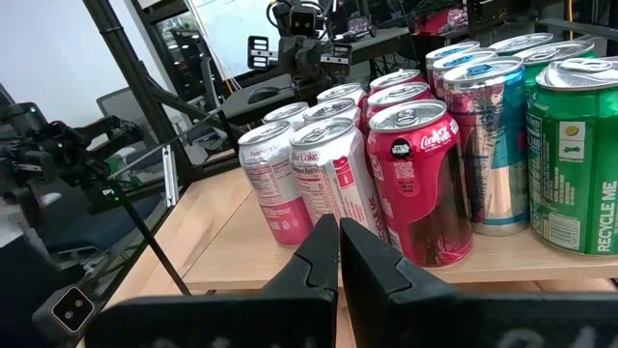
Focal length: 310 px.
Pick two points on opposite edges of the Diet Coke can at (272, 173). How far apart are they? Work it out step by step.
Actual size ≈ 12.5 cm
Endpoints: (263, 126), (286, 243)
Size in pixels = sqrt((286 - 263)^2 + (243 - 126)^2) = 119 px
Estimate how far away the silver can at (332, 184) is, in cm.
25.2
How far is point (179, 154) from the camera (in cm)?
76.4
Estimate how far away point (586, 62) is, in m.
0.189
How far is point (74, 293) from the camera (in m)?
0.413
